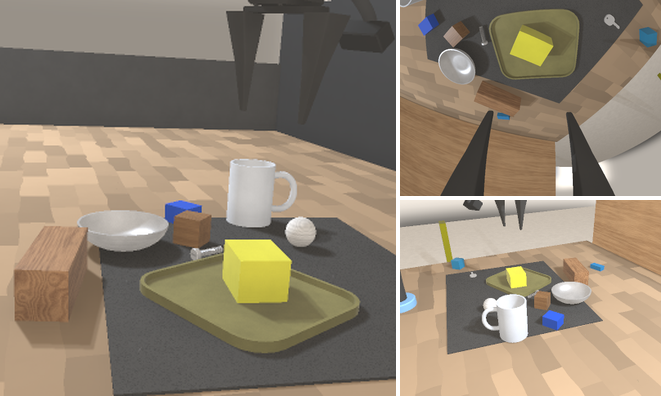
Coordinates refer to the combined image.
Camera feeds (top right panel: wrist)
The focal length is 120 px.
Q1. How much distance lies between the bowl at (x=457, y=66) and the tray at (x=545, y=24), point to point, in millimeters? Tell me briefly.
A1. 256 mm or so.

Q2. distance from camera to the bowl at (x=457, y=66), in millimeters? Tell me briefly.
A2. Roughly 301 mm.

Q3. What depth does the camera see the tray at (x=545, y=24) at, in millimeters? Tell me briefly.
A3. It's about 218 mm away.

